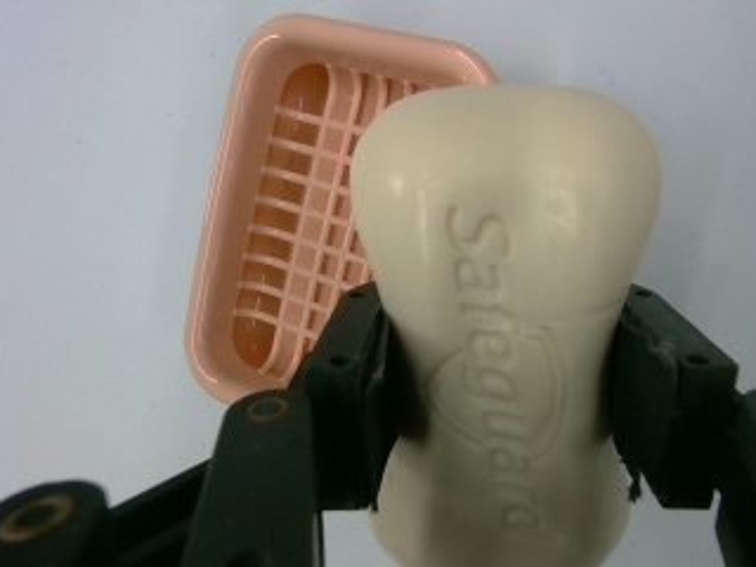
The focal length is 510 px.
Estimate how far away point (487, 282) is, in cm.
7.9
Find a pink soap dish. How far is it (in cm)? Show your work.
Location: (322, 72)
Edges: (187, 354), (387, 31)
Size in pixels = sqrt((387 - 187)**2 + (354 - 31)**2) = 380 px
True size ~ 11.5 cm
Distance = focal length * true size / size in pixels = 510 * 11.5 / 380 = 15.4 cm
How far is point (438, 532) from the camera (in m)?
0.090
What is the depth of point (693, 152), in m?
0.148
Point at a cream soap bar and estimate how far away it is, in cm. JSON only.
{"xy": [506, 171], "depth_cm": 7.6}
